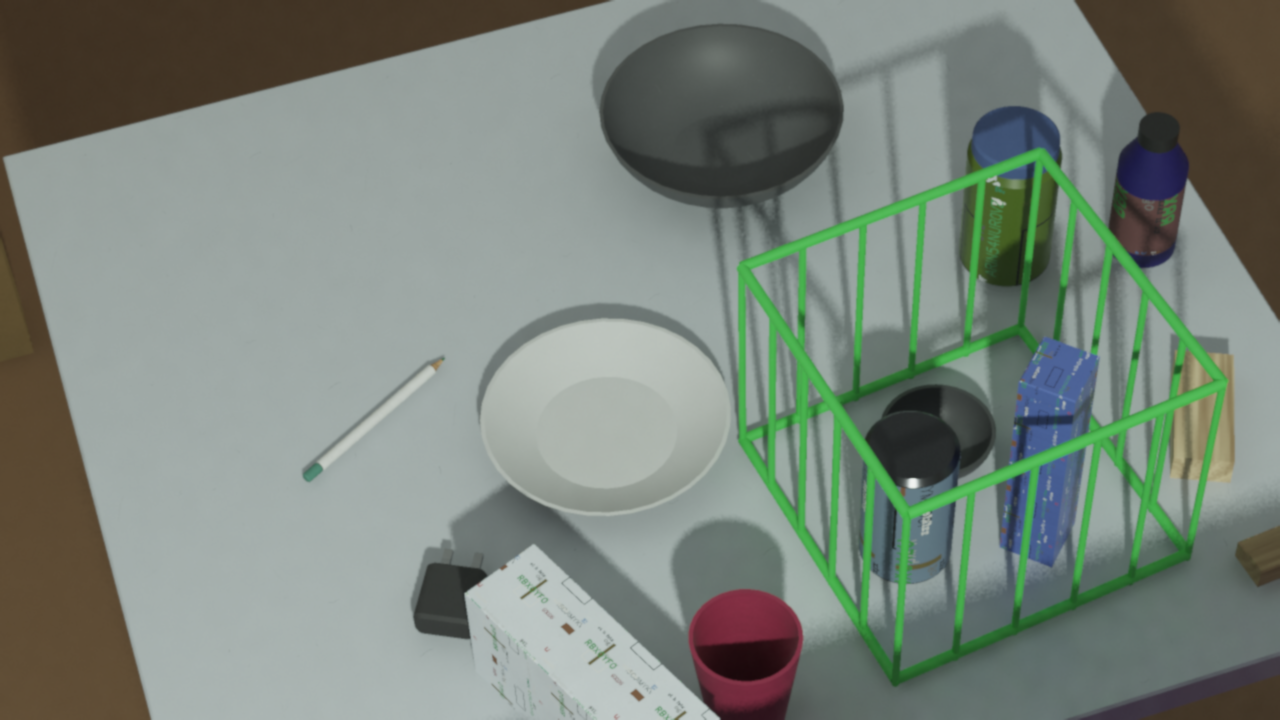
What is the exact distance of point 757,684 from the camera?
1.81 meters

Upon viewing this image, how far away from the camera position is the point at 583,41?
2.32 meters

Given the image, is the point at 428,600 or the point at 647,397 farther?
the point at 647,397

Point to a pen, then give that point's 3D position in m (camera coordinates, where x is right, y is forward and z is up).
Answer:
(371, 421), at (-0.199, 2.066, -0.046)

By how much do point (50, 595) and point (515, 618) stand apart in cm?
129.2

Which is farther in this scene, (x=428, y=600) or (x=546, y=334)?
(x=546, y=334)

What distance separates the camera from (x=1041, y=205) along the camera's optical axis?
6.787 ft

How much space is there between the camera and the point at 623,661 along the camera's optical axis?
1.82 m

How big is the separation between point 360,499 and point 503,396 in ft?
0.43

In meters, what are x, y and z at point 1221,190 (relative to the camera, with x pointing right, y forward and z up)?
(0.695, 3.326, 0.203)

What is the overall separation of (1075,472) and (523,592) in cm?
39.2

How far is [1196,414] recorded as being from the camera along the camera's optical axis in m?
2.02

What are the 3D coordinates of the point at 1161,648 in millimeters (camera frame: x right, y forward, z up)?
(361, 1926, -200)

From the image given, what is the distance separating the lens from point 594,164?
223.5 centimetres

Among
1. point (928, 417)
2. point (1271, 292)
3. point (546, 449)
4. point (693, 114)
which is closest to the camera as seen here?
point (928, 417)

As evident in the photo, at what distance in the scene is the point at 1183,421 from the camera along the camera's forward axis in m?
2.02

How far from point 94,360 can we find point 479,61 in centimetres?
42.2

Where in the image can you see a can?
(919, 477)

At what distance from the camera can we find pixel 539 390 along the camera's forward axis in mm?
2078
